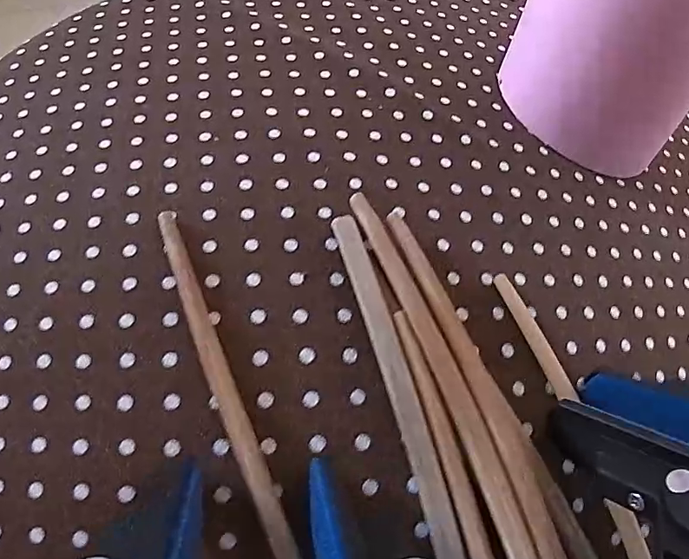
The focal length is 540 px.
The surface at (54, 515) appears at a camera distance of 10.3 cm.
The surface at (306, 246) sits 15.3 cm from the camera.
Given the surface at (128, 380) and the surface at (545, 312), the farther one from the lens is the surface at (545, 312).
